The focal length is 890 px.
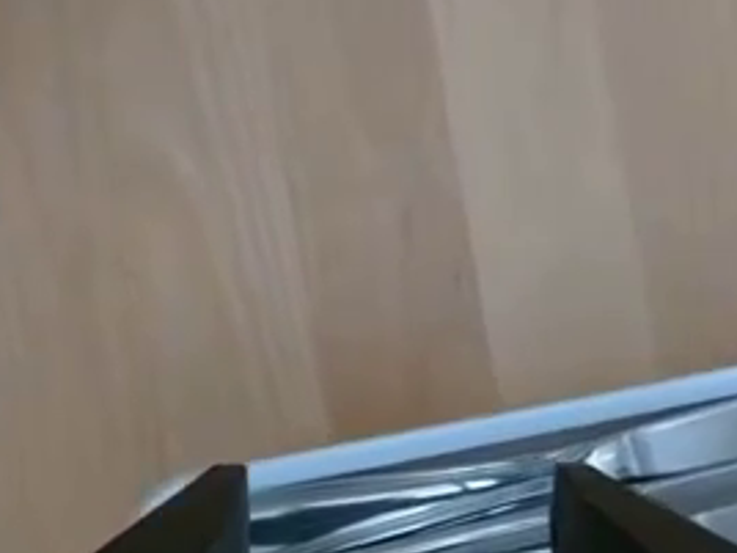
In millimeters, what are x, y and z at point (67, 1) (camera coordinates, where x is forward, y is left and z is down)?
(251, 85, -77)

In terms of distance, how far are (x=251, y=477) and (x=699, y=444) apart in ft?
0.397

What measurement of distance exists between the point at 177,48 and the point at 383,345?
101mm

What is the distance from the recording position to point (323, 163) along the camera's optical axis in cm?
25.3

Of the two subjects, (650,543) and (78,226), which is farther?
(78,226)

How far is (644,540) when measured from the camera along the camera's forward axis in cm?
8.4

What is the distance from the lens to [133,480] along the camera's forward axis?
23.9cm

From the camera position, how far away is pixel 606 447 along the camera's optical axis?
233mm

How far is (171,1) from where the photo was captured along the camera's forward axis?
0.254 m

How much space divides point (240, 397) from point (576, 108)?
12.5 cm

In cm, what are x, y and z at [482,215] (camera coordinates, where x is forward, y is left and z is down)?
(25.5, -3.2, -1.6)

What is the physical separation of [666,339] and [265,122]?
128mm

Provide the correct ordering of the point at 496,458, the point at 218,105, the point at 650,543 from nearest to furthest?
the point at 650,543, the point at 496,458, the point at 218,105

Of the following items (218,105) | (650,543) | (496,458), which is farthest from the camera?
(218,105)

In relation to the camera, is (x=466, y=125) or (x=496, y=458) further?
(x=466, y=125)

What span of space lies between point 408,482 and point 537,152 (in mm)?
101

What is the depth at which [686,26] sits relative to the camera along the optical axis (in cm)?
26.5

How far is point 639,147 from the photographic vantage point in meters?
0.260

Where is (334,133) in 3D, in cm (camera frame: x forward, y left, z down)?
(25.4, 1.0, -4.0)

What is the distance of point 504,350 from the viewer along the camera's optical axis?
0.824 feet

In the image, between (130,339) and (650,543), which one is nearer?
(650,543)

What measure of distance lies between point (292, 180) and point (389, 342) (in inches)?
2.07

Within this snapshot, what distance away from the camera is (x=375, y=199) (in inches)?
9.95
